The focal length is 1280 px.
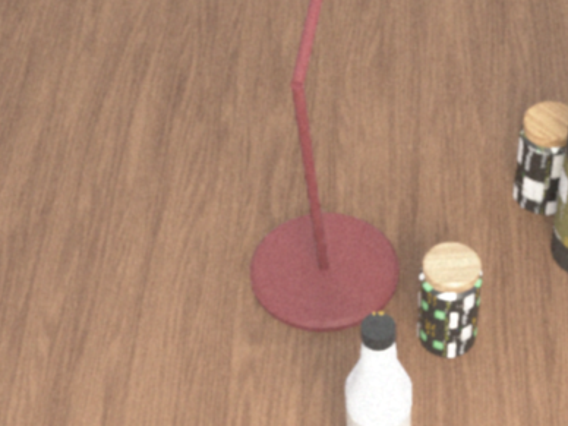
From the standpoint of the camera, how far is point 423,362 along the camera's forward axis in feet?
4.396

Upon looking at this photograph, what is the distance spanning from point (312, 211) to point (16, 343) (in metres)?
0.360

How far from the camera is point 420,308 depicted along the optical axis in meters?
1.309

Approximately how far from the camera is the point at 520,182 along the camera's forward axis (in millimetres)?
1450

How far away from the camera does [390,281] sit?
1393 mm

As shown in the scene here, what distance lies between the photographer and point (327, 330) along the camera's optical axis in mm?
1365

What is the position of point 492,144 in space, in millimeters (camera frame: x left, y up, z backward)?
(-254, 84, -1551)

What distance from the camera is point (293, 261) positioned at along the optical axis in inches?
55.93

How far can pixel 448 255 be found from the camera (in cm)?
127.5

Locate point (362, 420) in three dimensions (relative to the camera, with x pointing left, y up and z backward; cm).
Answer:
(-7.1, -18.9, -115.1)

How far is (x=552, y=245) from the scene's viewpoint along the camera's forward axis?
1419mm

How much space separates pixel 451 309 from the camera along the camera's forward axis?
127.4cm

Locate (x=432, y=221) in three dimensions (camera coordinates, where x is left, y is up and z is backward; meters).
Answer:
(-0.172, -0.010, -1.472)
